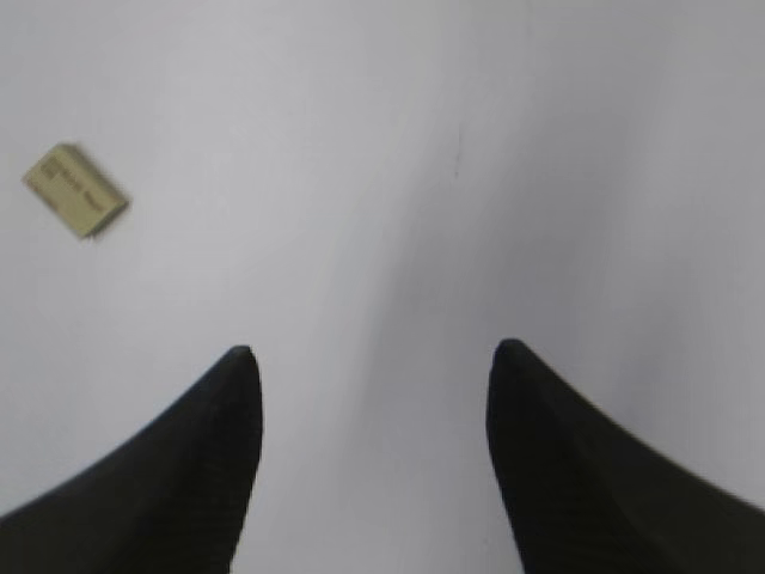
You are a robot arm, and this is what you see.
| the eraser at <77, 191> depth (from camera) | 23 centimetres. |
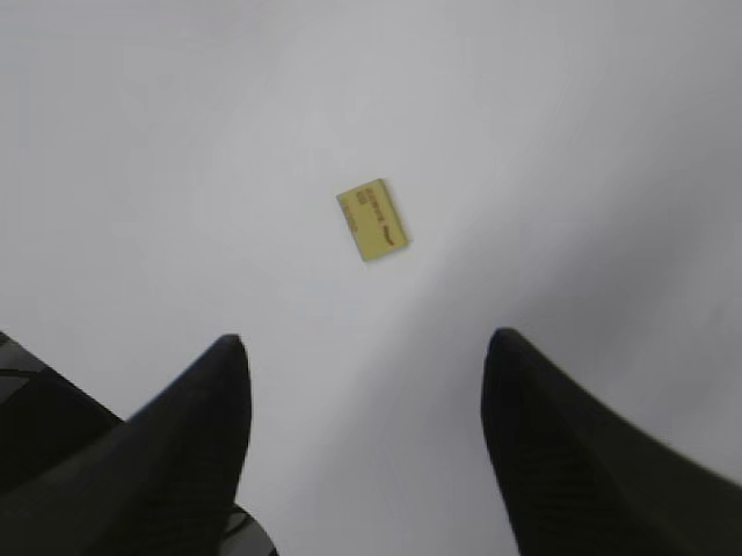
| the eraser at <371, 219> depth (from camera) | 24 centimetres. |
